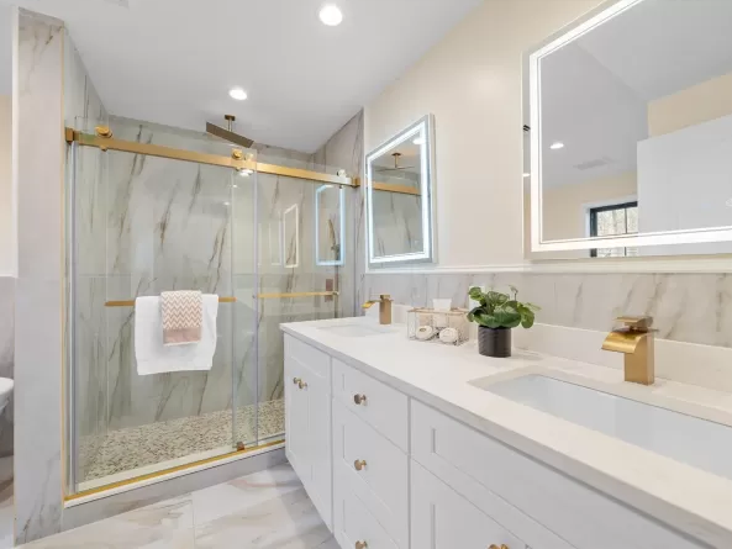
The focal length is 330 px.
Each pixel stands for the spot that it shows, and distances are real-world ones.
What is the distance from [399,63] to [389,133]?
0.37 m

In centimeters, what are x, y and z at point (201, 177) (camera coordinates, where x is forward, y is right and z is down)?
(215, -107, -63)

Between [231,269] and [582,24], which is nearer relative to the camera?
[582,24]

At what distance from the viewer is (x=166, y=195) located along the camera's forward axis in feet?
7.29

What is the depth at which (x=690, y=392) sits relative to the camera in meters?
0.79

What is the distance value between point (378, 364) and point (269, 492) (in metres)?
1.29

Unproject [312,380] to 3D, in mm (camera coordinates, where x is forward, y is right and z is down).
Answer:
(1479, -239, 472)

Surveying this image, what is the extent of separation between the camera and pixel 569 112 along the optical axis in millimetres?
1144

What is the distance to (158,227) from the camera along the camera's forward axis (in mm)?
2239

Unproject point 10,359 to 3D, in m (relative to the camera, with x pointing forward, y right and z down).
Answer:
(2.02, -2.18, 0.52)

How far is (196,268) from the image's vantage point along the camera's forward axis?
2210 millimetres

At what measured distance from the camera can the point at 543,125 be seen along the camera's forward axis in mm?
1204

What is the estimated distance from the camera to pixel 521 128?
1.26 metres

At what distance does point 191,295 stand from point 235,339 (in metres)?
0.42

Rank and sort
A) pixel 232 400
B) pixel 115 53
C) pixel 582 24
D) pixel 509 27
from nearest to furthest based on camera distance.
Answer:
pixel 582 24 → pixel 509 27 → pixel 115 53 → pixel 232 400

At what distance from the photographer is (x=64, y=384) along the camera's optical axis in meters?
1.55

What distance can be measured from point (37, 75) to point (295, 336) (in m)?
1.63

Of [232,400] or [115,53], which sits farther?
[232,400]

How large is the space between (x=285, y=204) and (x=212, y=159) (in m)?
0.51

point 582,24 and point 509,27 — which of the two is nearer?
point 582,24

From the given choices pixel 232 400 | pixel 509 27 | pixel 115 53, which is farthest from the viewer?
pixel 232 400

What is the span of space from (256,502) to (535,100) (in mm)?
2205

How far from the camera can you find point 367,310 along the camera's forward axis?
7.24 ft
